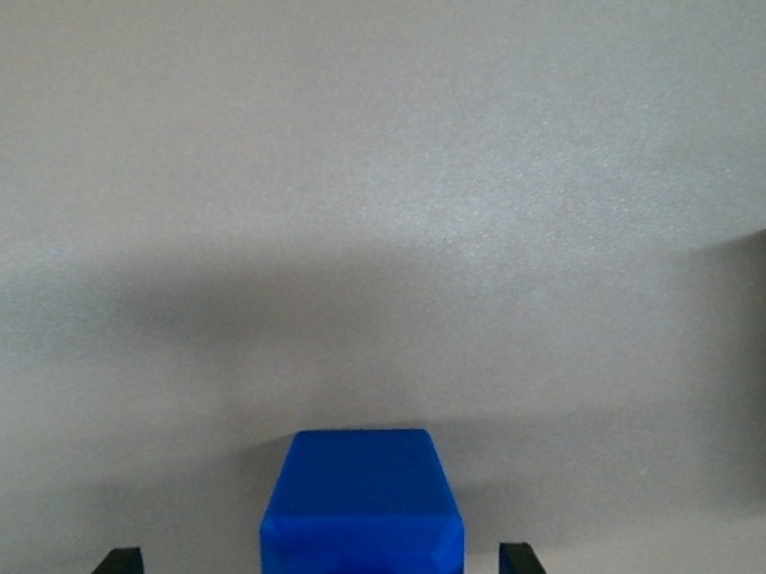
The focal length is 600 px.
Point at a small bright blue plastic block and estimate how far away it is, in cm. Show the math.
Location: (363, 532)
Opposite edges: (263, 571), (463, 567)
Size in the image = √((463 − 263)² + (571 − 567)²) = 200 px
Physical size ≈ 4.6 cm
Depth = focal length × physical size / size in the image = 600 × 4.6 / 200 = 13.8 cm
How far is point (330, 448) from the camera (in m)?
0.18
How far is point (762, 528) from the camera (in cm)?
20.4
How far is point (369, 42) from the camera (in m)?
0.19
